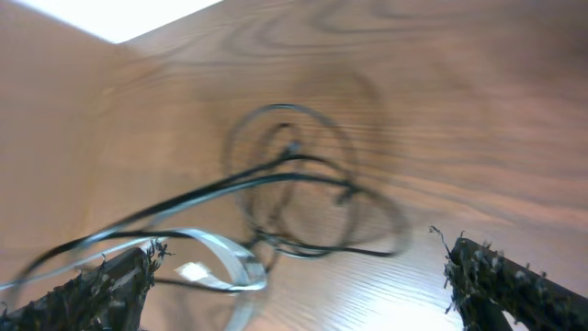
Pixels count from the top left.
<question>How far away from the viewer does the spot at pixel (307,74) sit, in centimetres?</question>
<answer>42.6 cm</answer>
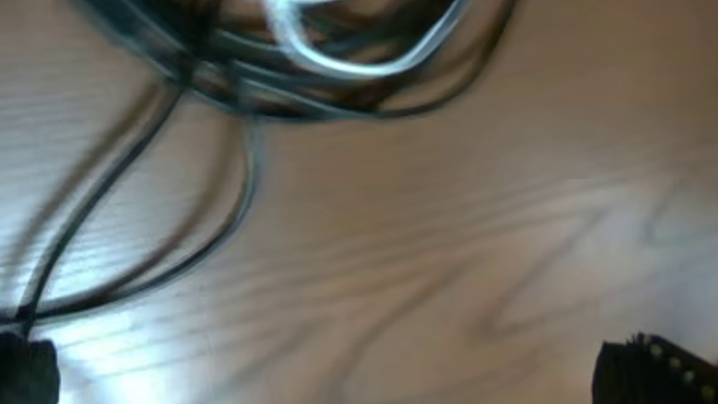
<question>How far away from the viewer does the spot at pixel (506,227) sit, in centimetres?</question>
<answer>30.8 cm</answer>
